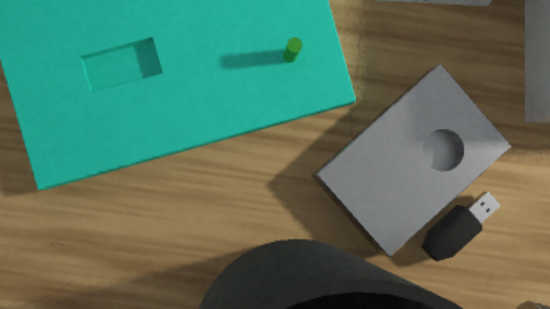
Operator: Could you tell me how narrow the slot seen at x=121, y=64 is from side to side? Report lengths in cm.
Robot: 1.5
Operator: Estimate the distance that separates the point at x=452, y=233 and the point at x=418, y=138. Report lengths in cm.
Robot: 4.2
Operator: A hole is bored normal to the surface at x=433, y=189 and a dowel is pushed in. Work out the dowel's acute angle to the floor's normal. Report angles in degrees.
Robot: 0
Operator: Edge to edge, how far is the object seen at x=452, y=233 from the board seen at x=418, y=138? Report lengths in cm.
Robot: 0.5
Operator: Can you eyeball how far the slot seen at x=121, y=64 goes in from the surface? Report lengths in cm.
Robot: 0.5
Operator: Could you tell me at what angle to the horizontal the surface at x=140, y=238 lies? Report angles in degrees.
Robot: 0
